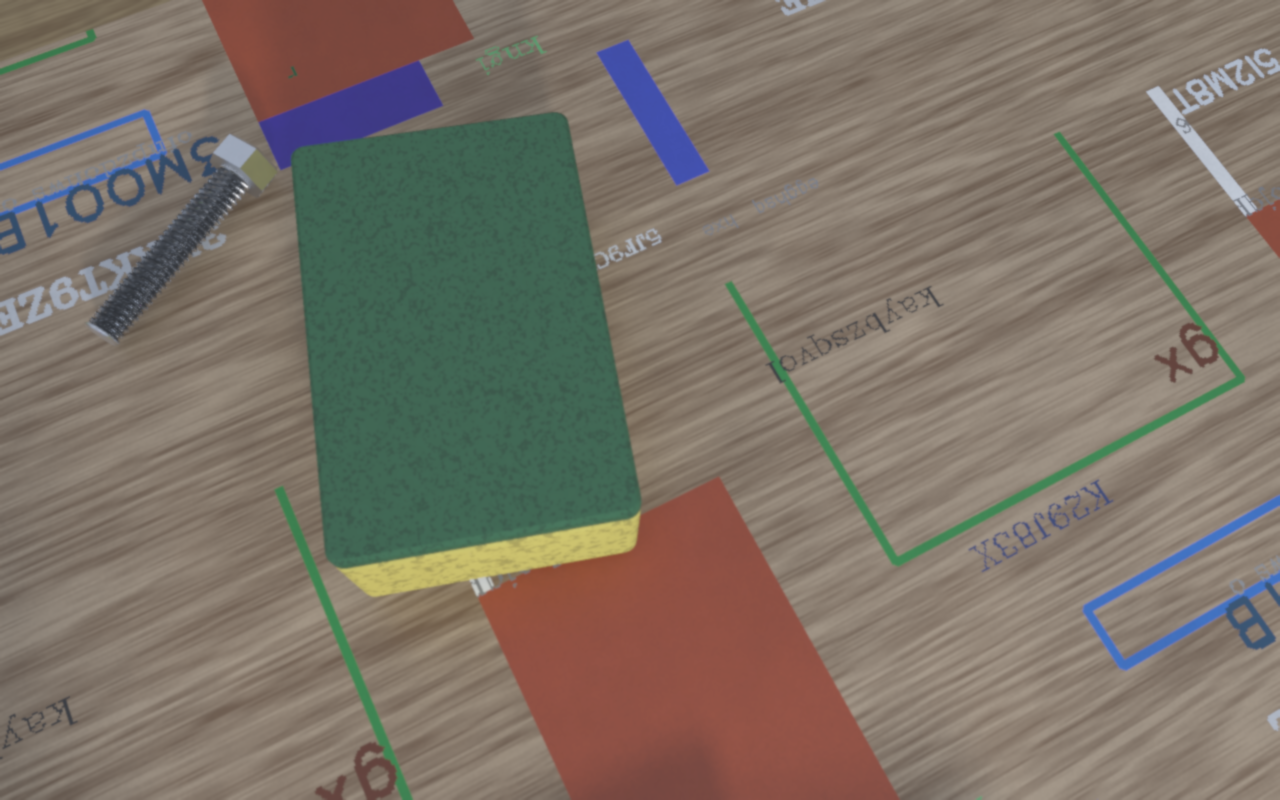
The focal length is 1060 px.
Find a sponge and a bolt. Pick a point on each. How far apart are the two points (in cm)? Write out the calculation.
Sponge: at (459, 356), depth ≈ 24.2 cm
Bolt: at (184, 235), depth ≈ 28.3 cm
Gap in the image plane ≈ 8.8 cm
Depth gap = 28.3 - 24.2 = 4.1 cm
Straight-line distance = √(gap in the image plane² + depth gap²) = √(8.8² + 4.1²) = 9.7 cm
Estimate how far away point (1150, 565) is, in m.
0.272
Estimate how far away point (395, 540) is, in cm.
22.7
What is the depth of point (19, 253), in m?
0.292
